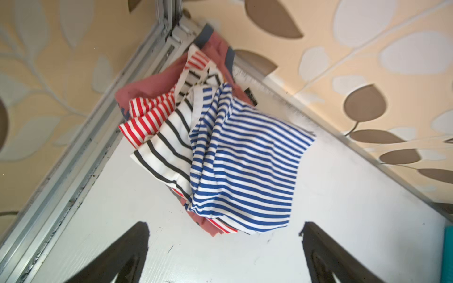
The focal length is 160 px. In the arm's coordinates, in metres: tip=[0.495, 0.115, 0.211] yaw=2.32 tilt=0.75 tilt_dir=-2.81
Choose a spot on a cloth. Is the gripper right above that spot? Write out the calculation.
Cloth: at (249, 147)
Spot straight below the gripper: (193, 200)
Offset right in the image ≈ 0.083 m
Offset up in the image ≈ 0.069 m
Image right, in the arm's axes = (cos(yaw), sin(yaw)) = (cos(2.32), sin(2.32)) = (-0.681, 0.732)
Image up, in the arm's axes = (-sin(yaw), cos(yaw)) = (-0.732, -0.681)
Move = offset right * image right + offset up * image up = 0.083 * (-0.681, 0.732) + 0.069 * (-0.732, -0.681) = (-0.107, 0.014) m
Target = tip + move = (0.495, 0.115) + (-0.107, 0.014) = (0.388, 0.129) m
Distance to move = sqrt((-0.107)^2 + 0.014^2) = 0.108 m
Lined up (within 0.02 m)? 0.108 >= 0.02, so no
